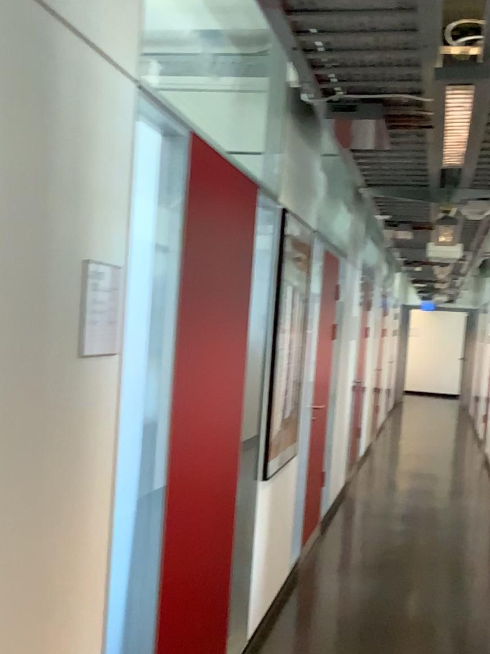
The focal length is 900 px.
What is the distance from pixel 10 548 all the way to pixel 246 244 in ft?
6.61

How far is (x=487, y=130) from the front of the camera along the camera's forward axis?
3.30 m

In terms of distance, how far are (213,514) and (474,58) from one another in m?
1.79

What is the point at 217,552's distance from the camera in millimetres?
3390

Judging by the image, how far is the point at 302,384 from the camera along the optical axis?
4.85 m

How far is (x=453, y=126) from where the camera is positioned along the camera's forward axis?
10.5 feet

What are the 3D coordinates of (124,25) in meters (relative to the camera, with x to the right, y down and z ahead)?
(-0.27, -0.68, 2.07)

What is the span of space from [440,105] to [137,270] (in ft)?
3.91

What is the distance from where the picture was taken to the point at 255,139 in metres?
4.05

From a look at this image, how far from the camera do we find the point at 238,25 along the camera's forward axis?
168 inches

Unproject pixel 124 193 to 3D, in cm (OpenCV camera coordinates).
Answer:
(-29, -32, 221)

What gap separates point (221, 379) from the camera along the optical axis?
3313 mm

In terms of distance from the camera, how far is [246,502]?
382 cm

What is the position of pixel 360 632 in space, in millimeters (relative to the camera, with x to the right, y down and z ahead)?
(591, 1560, 4525)

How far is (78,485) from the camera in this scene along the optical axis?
77.8 inches
